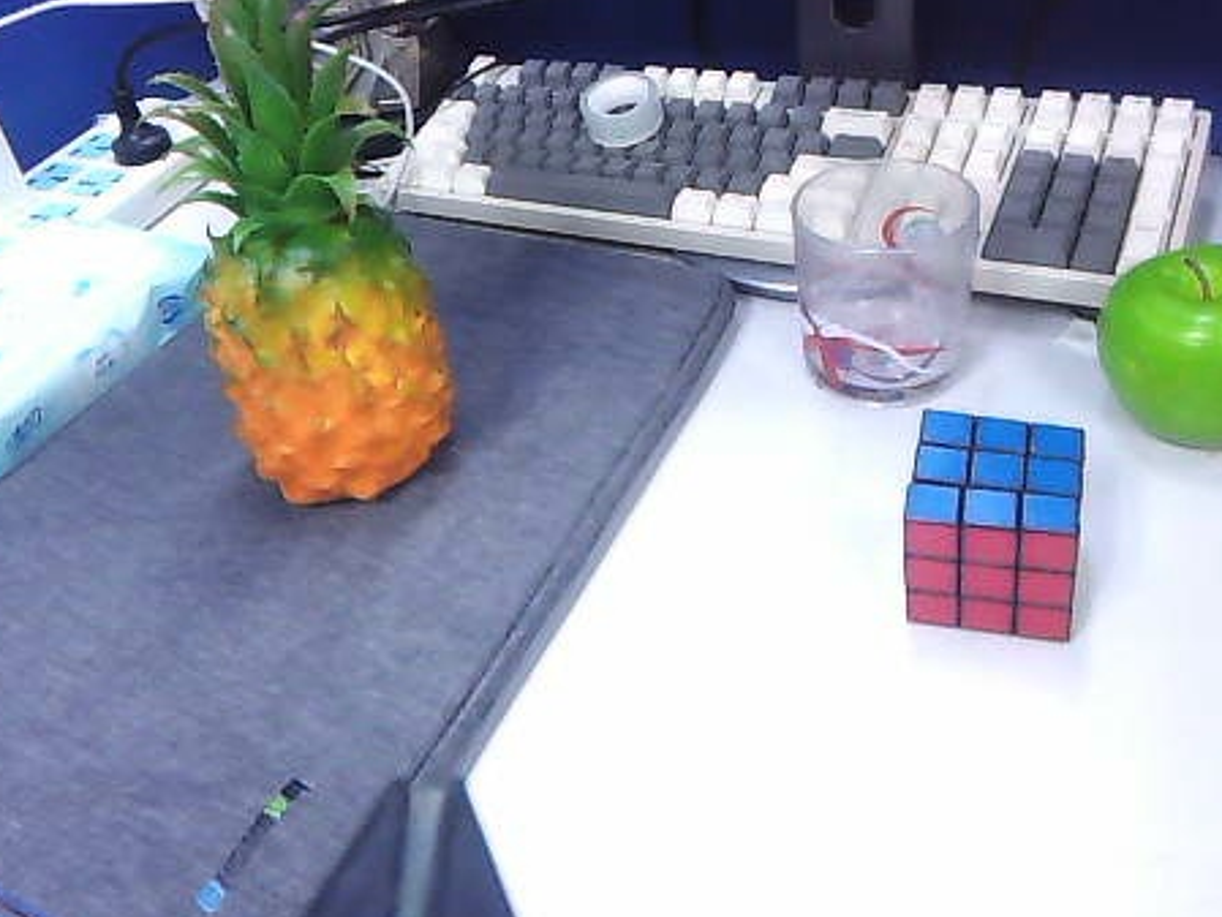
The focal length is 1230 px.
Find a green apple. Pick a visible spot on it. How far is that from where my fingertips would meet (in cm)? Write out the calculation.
Where the fingertips would meet: pixel (425, 801), depth: about 9.6 cm
Green apple: pixel (1212, 330), depth: about 49.1 cm
Forward = object depth - fingertip depth = 49.1 - 9.6 = 39.5 cm
Right of the fingertips: about 27.4 cm
Down from the fingertips: about -3.3 cm
Total distance = sqrt(forward^2 + right^2 + down^2) = sqrt(39.5^2 + 27.4^2 + (-3.3)^2) = 48.2 cm
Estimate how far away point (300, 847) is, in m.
0.410
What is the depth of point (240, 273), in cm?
49.4
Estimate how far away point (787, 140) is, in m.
0.691
